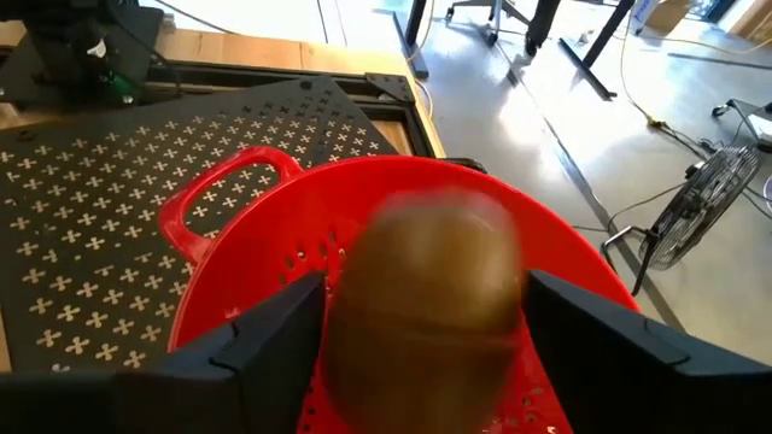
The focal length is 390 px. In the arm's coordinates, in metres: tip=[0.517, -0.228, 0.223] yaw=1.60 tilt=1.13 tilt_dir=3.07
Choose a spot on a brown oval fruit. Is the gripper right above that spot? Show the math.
Brown oval fruit: at (425, 289)
Where the gripper would land: (432, 284)
Error right in the picture ~ -0.010 m
Error up in the picture ~ -0.018 m
Picture right, in the arm's axes = (cos(yaw), sin(yaw)) = (cos(1.60), sin(1.60)) = (-0.029, 1.000)
Picture up, in the arm's axes = (-sin(yaw), cos(yaw)) = (-1.000, -0.029)
Move = error right * picture right + error up * picture up = -0.010 * (-0.029, 1.000) + (-0.018) * (-1.000, -0.029) = (0.018, -0.009) m
Target = tip + move = (0.517, -0.228) + (0.018, -0.009) = (0.535, -0.237) m
Distance to move = sqrt(0.018**2 + (-0.009)**2) = 0.02012 m
Lined up (within 0.02 m)? 0.02012 >= 0.02, so no
